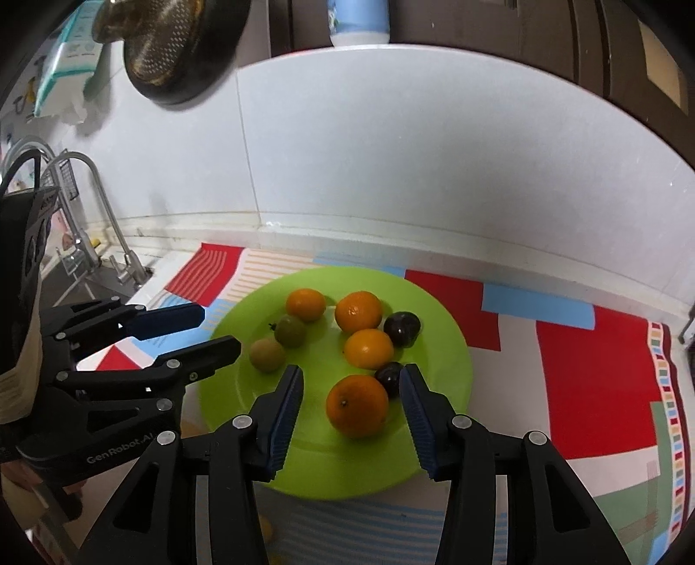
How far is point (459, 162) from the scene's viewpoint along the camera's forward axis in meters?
0.207

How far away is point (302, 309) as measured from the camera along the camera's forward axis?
23.1 centimetres

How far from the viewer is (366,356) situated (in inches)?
7.56

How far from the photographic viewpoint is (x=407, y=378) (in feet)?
0.347

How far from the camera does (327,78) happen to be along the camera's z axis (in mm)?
183

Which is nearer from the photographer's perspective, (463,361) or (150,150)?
(463,361)

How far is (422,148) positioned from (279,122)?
146 millimetres

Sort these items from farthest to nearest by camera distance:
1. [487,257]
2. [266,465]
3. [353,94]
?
[487,257] > [353,94] > [266,465]

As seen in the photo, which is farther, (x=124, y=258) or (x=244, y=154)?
(x=124, y=258)

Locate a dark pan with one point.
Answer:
(174, 48)

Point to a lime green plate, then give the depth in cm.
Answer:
(348,461), 14.8 cm

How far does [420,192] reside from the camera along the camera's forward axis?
24.1 cm

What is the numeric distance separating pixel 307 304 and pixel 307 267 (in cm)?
7.5

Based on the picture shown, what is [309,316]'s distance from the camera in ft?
0.764

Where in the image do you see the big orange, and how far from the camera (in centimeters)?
(357,407), 14.9 centimeters

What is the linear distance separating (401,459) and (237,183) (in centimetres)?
33.1

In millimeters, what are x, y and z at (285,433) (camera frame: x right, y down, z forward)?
(-22, 45, 81)

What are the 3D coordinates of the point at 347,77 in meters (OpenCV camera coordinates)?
(-0.003, -0.198, 0.179)

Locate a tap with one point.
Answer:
[111,217]

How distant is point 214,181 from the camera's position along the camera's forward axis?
0.293m

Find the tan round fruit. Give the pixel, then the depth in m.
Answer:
[266,355], 0.201 m

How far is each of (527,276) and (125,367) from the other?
17.43 inches
